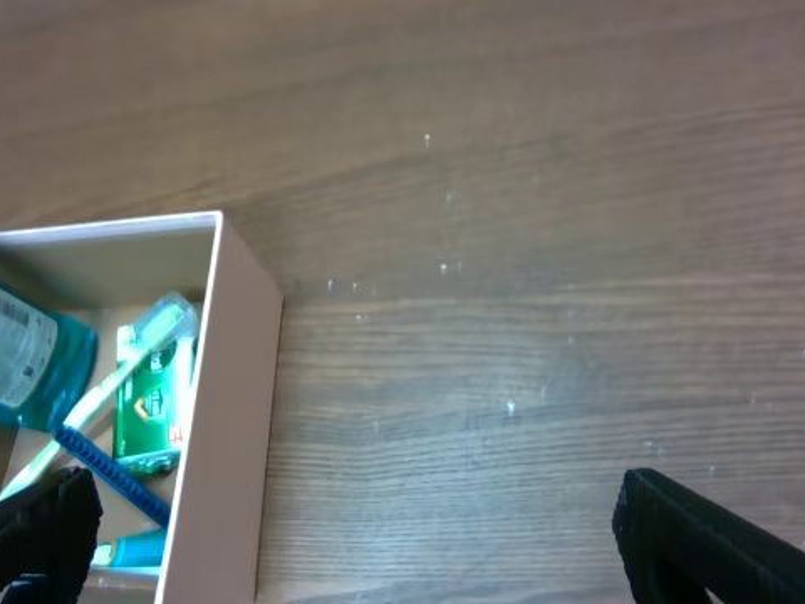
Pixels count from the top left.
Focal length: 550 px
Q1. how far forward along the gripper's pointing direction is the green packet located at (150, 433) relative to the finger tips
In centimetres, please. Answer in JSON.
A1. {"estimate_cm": 18.6}

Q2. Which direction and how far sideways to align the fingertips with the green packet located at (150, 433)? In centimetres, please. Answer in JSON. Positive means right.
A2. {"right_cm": -11.9}

